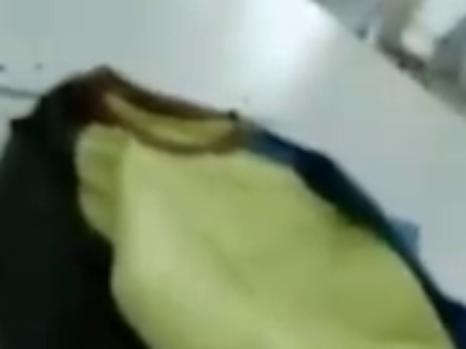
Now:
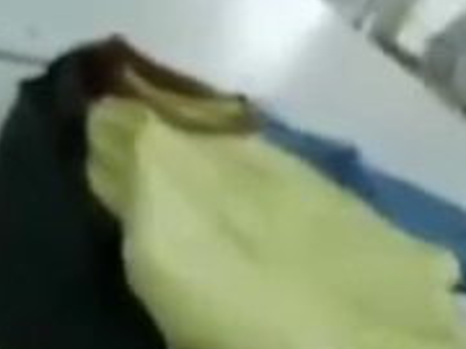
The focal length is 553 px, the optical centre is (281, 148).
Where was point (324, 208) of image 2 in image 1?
[318, 219]
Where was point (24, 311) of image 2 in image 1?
[31, 327]
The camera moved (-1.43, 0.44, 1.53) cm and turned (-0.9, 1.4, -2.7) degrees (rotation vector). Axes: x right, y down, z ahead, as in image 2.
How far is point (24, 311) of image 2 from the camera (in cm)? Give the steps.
Same point in image 1: (31, 327)
Lens distortion: too large to triangulate
Estimated depth ≈ 17.1 cm
